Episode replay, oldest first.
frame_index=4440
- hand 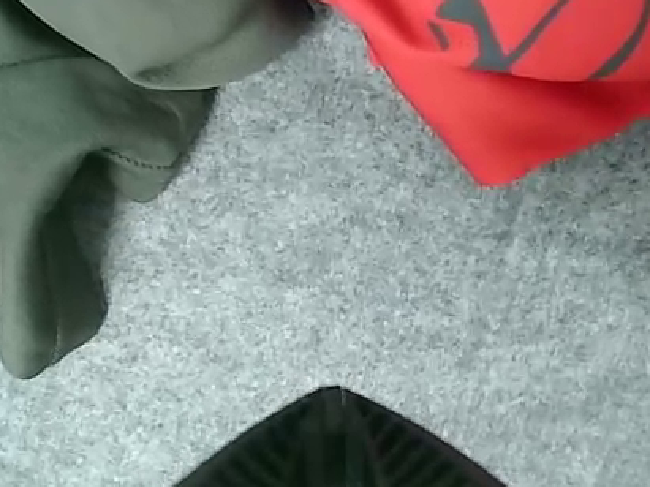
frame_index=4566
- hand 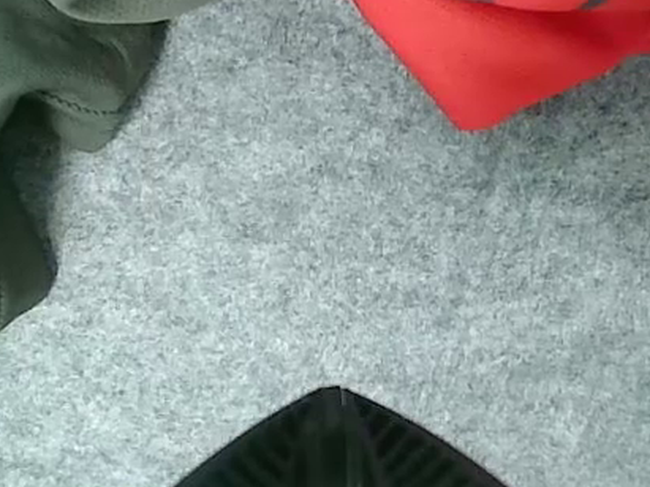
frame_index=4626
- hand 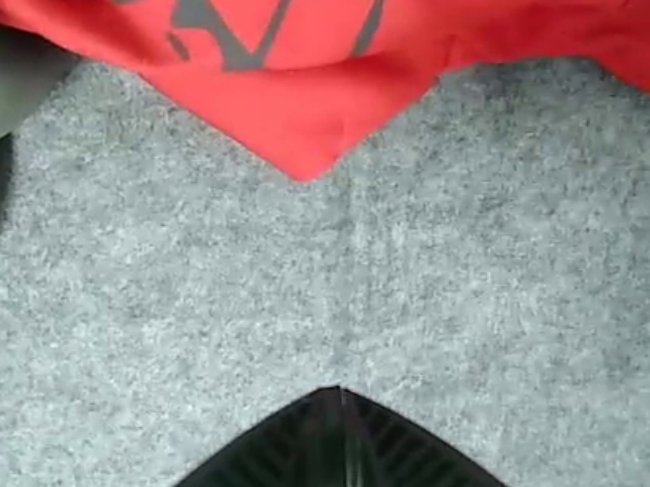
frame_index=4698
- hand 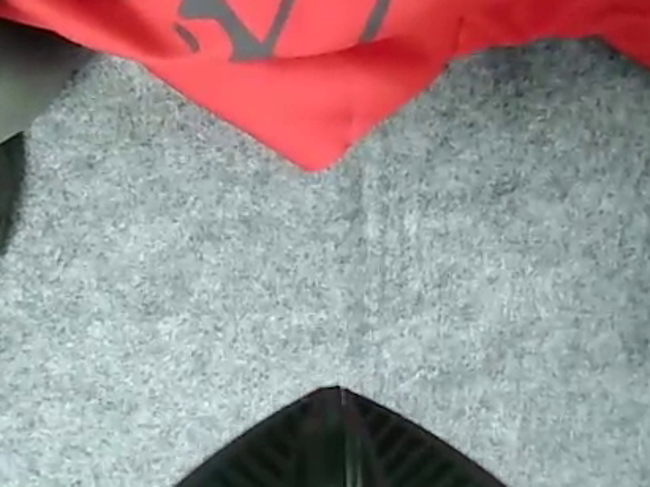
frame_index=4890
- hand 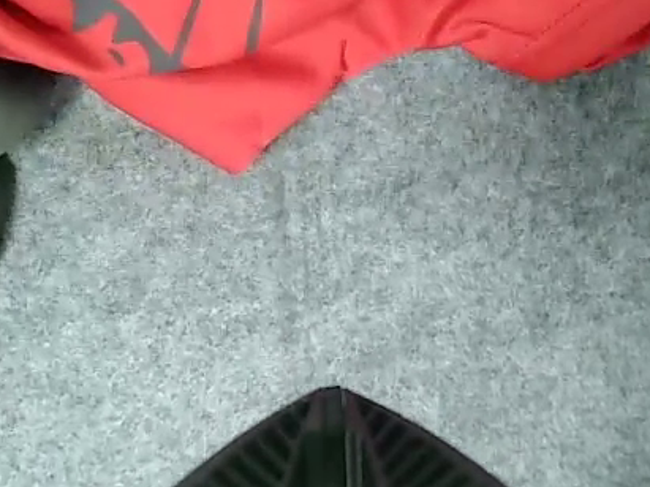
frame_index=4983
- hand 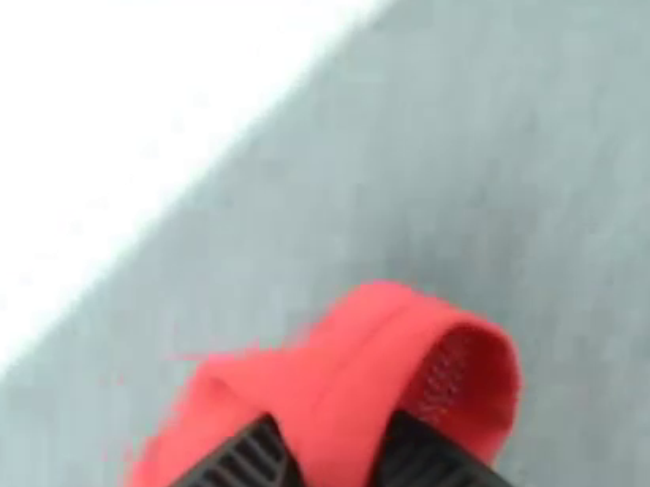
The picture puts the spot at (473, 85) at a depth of 0.452 m.
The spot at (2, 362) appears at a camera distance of 0.470 m.
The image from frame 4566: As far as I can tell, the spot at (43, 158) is 0.218 m from the camera.
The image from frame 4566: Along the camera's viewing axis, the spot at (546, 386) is 0.216 m out.
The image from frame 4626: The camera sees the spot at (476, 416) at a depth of 0.222 m.
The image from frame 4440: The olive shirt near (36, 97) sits 0.192 m from the camera.
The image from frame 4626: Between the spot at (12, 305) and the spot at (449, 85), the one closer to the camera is the spot at (449, 85).
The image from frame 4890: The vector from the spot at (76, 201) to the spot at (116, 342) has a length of 0.052 m.
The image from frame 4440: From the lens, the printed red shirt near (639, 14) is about 0.161 m away.
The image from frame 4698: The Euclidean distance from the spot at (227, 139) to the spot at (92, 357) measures 0.083 m.
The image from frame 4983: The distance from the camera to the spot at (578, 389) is 0.340 m.
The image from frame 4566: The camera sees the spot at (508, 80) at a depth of 0.179 m.
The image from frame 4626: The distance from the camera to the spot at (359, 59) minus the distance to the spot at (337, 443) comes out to 0.062 m.
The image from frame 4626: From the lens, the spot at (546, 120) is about 0.200 m away.
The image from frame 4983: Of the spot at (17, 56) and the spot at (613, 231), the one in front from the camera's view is the spot at (613, 231).
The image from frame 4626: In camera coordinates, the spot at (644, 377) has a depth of 0.215 m.
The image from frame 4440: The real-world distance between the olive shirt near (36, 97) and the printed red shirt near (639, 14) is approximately 0.148 m.
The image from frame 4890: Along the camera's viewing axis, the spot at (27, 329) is 0.272 m out.
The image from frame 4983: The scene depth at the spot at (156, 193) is 0.502 m.
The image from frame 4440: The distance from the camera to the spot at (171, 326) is 0.240 m.
